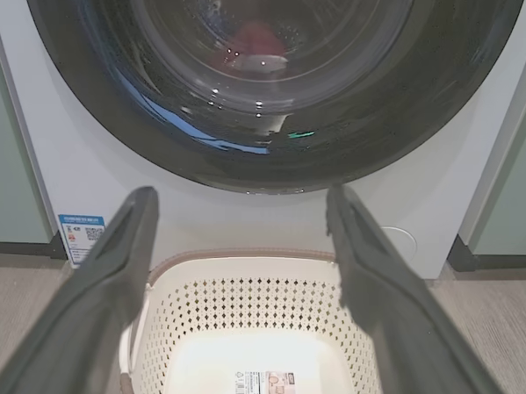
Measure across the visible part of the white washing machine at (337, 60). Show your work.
True size ≈ 59.9 cm
Opposite edges: (3, 60), (525, 60)
Apparent size = 525 - 3 = 522 px
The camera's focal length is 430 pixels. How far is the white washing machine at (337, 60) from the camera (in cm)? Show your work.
Depth = focal length · true size / apparent size = 430 · 59.9 / 522 = 49.3 cm
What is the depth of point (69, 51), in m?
0.458
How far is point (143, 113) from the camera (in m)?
0.508
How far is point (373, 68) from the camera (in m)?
0.484
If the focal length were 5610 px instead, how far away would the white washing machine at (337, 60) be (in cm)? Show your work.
Depth = focal length · true size / apparent size = 5610 · 59.9 / 522 = 643.8 cm
